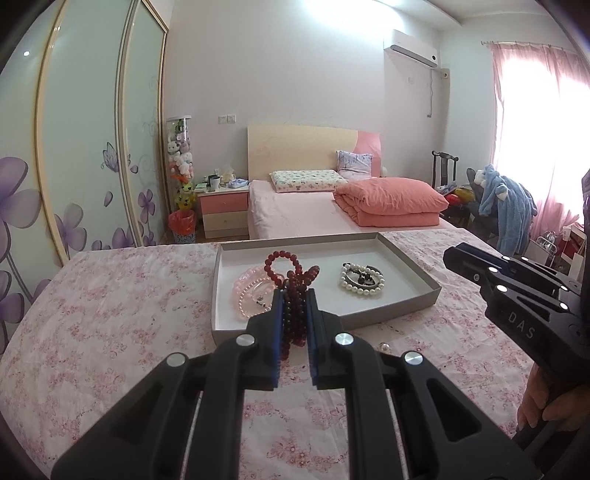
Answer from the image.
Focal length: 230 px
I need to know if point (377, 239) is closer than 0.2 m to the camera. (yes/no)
no
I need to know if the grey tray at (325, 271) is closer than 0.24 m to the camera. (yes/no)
no
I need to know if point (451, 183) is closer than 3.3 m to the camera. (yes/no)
yes
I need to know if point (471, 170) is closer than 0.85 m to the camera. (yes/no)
no
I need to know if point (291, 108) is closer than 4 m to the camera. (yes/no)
yes
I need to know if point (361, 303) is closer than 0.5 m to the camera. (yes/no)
yes
